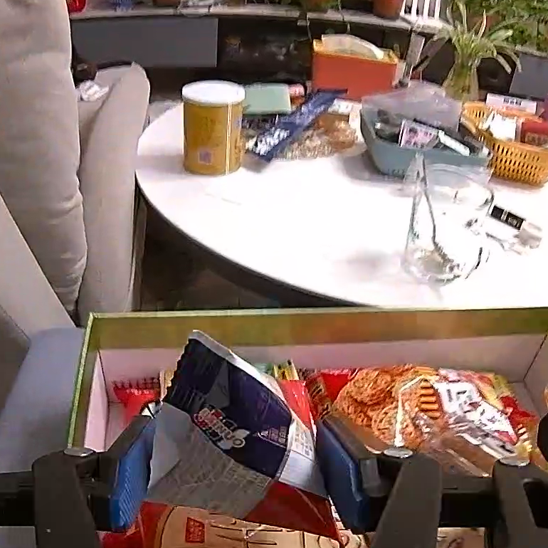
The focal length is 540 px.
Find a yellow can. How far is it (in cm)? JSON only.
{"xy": [211, 126], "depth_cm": 67.9}
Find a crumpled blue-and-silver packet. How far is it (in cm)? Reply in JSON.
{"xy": [233, 434], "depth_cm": 12.6}
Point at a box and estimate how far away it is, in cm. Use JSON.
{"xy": [304, 327], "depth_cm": 26.9}
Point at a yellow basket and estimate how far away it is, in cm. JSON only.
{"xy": [518, 141], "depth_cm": 75.3}
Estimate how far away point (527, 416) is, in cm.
23.4
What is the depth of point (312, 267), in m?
0.572
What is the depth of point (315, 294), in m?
0.541
